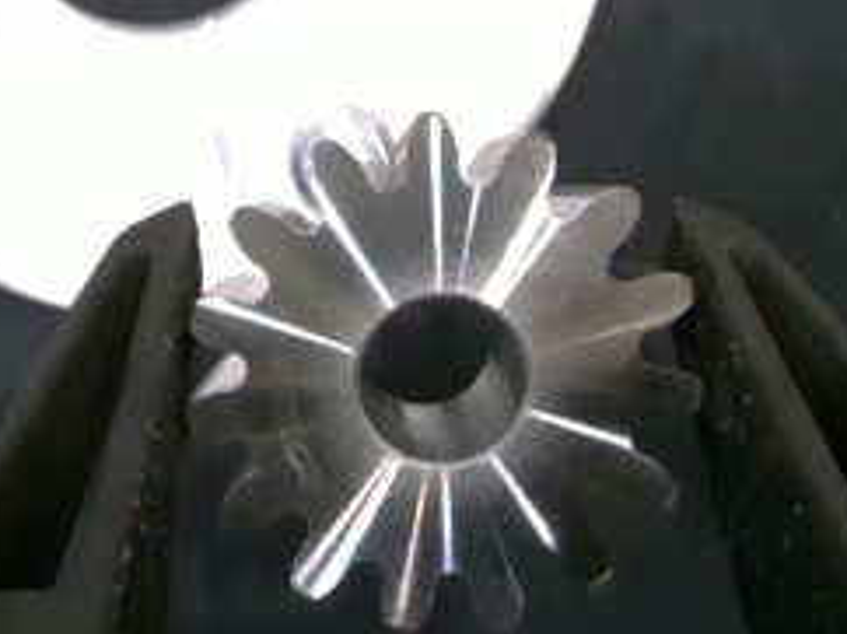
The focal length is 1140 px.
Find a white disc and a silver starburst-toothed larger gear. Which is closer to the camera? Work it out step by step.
White disc: pixel (22, 131), depth ≈ 18.0 cm
Silver starburst-toothed larger gear: pixel (435, 408), depth ≈ 11.2 cm
Compare the depths: 11.2 < 18.0
Answer: silver starburst-toothed larger gear
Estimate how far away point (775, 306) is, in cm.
10.2
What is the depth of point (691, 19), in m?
0.174
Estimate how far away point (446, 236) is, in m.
0.107
